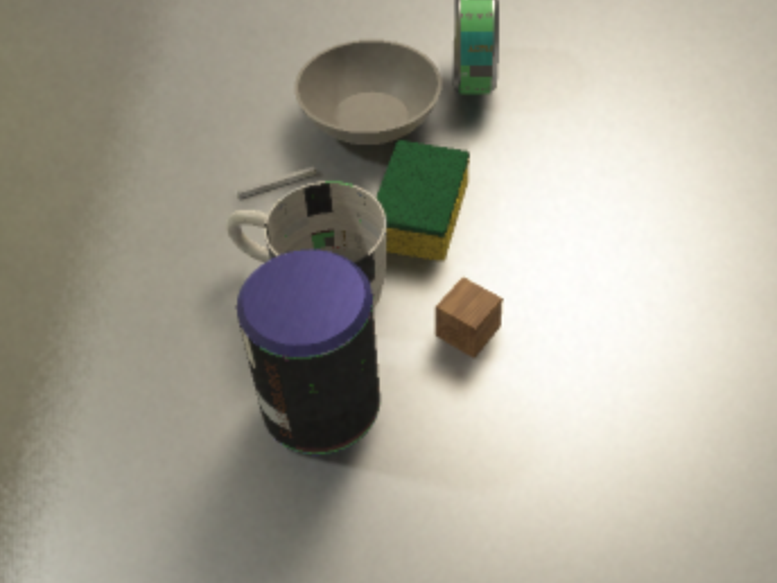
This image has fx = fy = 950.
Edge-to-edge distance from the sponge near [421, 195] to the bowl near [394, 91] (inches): 0.4 inches
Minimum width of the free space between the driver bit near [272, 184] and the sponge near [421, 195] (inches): 2.4 inches
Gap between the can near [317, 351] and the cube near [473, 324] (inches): 2.0 inches
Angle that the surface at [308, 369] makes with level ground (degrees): 90 deg
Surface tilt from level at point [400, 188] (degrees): 0 deg
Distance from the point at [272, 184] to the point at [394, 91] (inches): 5.6 inches
